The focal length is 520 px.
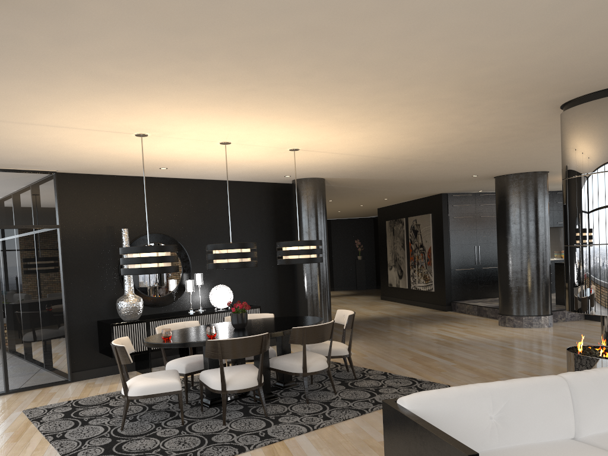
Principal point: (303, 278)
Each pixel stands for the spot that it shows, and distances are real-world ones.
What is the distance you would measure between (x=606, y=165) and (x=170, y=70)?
345 centimetres

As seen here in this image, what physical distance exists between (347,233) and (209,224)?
12.3 m

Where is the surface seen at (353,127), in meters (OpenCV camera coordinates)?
(0.48, -1.47, 5.11)

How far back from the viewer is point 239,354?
188 inches

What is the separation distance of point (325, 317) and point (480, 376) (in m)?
3.07

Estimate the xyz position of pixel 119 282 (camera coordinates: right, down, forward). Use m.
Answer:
(-2.56, 0.06, 7.24)

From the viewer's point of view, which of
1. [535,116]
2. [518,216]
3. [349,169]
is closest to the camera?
[535,116]

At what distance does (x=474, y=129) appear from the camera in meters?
5.46

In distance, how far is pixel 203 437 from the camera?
445cm

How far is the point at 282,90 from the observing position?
3837mm

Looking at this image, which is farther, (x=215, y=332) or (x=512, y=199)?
(x=512, y=199)

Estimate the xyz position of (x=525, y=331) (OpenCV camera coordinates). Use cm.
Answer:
(378, 91, 895)

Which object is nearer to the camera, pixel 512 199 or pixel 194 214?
pixel 194 214

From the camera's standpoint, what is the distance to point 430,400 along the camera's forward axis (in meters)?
2.64

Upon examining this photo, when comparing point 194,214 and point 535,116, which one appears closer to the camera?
point 535,116

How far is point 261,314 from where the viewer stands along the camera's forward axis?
6.58 m

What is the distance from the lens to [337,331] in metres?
10.0

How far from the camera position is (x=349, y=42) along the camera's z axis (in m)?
3.01

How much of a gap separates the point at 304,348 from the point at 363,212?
12.5m

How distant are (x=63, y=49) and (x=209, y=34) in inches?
33.0

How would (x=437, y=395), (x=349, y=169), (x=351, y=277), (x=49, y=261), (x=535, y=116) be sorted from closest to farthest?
(x=437, y=395) → (x=535, y=116) → (x=49, y=261) → (x=349, y=169) → (x=351, y=277)

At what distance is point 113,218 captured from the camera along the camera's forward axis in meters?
7.19

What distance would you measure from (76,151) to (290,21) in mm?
3715
